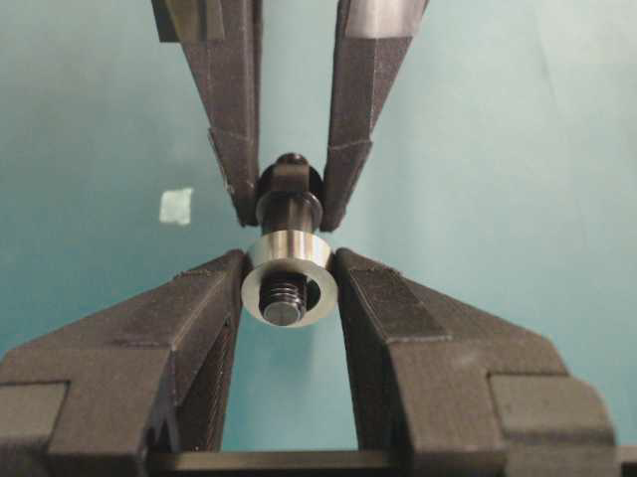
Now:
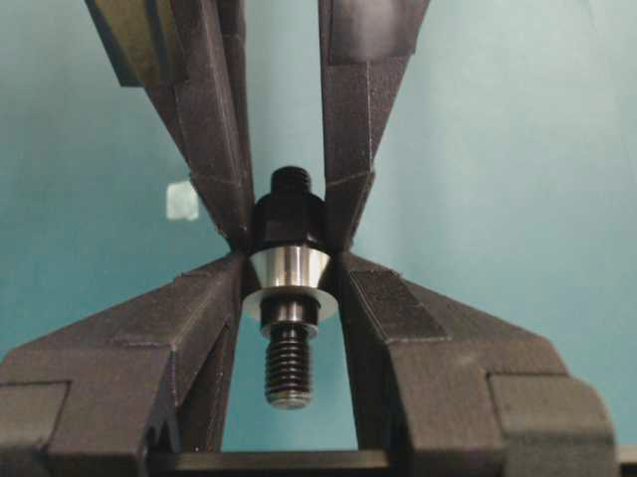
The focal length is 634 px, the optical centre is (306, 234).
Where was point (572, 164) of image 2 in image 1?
[530, 212]
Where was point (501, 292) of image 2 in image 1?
hidden
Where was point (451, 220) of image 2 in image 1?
[419, 250]
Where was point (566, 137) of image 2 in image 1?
[526, 188]
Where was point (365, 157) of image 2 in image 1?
[366, 126]
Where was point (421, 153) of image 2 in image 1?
[395, 188]
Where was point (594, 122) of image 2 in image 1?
[551, 178]
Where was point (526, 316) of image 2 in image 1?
hidden
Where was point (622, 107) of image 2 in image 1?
[576, 168]
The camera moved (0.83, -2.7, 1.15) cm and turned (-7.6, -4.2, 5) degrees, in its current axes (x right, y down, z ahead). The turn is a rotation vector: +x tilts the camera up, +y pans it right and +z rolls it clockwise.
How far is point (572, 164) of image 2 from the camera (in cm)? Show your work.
Same point in image 1: (530, 212)
Lens distortion: small
Without the rotation = (530, 212) rotated by (7.6, 4.2, -5) degrees = (581, 102)
Disparity in y = 102 - 164 = -62 px
Pixels from centre = 102 - 234 = -132 px
Depth = (focal length * move down - pixels from centre * move ahead) / disparity = (634 * (-2.7) - (-132) * 1.15) / (-62) = (-1711.8 - (-151.8)) / (-62) = -1560 / (-62) = 25.2 cm
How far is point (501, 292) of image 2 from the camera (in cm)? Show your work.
Same point in image 1: hidden, so can't triangulate
Depth by eye: about 23.6 cm
